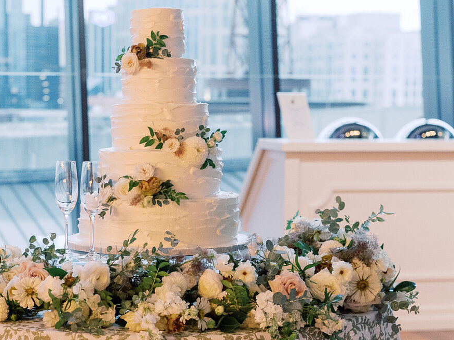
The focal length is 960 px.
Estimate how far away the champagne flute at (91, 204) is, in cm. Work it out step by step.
Opposite edges: (90, 161), (90, 259)
True size ≈ 26.9 cm
Apparent size = 259 − 161 = 98 px
Distance = focal length × true size / apparent size = 960 × 26.9 / 98 = 263.5 cm
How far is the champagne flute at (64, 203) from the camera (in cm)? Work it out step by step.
Opposite edges: (66, 160), (65, 257)
True size ≈ 25.3 cm
Apparent size = √((66 − 65)² + (257 − 160)²) = 97 px
Distance = focal length × true size / apparent size = 960 × 25.3 / 97 = 250.4 cm
